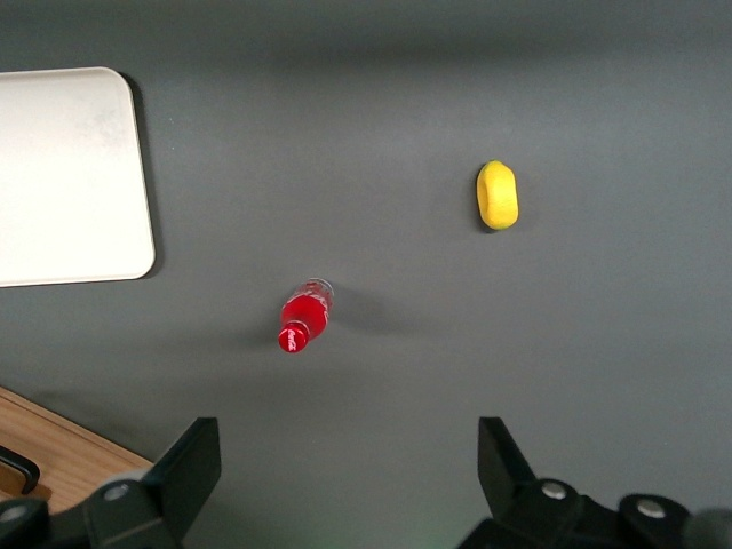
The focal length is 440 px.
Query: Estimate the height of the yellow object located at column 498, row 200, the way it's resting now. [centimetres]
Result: 4.9 centimetres
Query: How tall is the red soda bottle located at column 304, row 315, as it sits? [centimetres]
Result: 19.0 centimetres
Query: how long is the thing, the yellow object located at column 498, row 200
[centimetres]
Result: 8.6 centimetres
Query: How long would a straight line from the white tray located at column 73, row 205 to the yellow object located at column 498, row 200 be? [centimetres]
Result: 55.4 centimetres
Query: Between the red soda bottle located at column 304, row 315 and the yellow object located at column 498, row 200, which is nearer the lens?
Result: The red soda bottle
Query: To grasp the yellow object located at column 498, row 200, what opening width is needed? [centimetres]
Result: 4.6 centimetres
